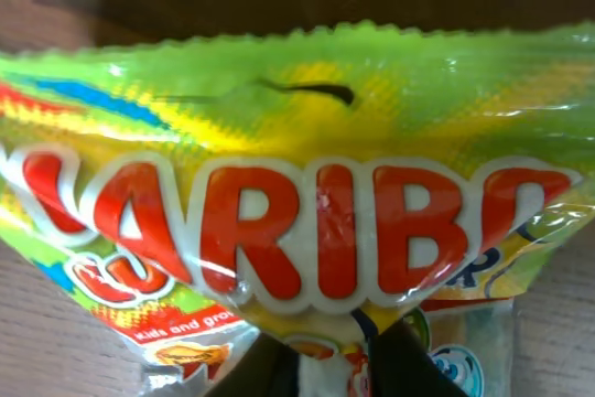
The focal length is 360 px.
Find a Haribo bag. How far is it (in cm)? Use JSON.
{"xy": [314, 178], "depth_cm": 6.4}
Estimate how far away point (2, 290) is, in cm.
11.3
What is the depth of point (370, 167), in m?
0.07
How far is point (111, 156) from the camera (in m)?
0.07
